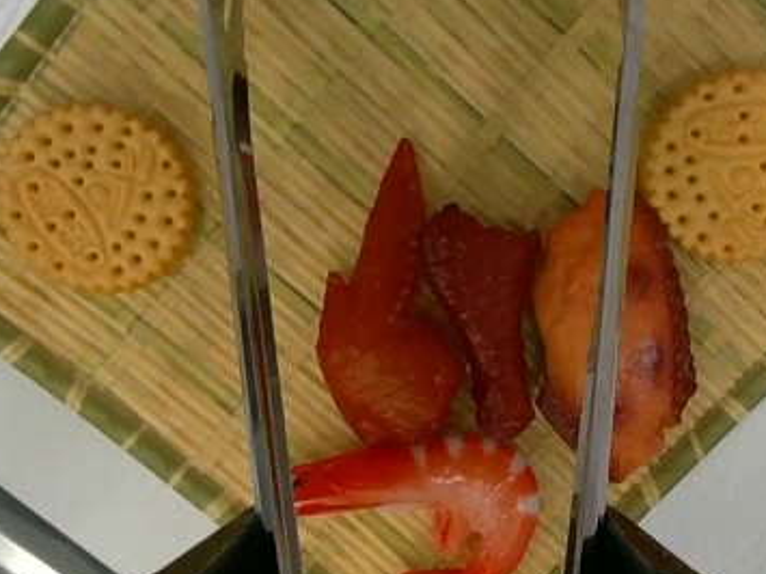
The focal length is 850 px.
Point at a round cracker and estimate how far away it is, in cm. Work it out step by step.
Position in the image: (96, 186)
Endpoints: (97, 106), (97, 292)
Apparent size = 292 - 106 = 186 px
True size: about 4.6 cm
Distance from the camera = focal length * true size / apparent size = 850 * 4.6 / 186 = 21.0 cm
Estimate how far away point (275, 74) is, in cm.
22.0
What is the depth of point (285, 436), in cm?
24.1
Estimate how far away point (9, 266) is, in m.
0.223
